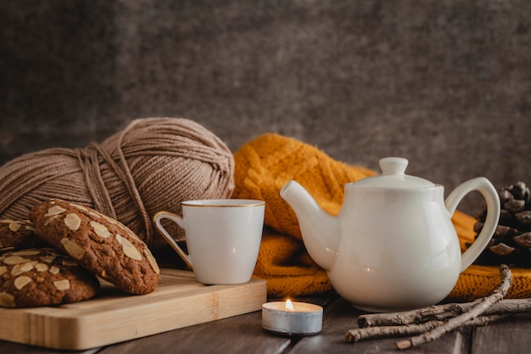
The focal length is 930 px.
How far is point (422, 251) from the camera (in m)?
0.62
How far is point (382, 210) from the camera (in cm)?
63.1
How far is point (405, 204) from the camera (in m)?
0.63
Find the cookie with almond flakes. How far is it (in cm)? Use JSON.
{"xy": [97, 244], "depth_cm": 59.7}
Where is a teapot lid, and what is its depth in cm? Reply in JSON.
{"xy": [394, 176], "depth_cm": 64.5}
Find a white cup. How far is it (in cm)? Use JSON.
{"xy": [219, 238], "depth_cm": 65.7}
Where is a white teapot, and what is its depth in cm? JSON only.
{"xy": [392, 237], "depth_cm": 62.6}
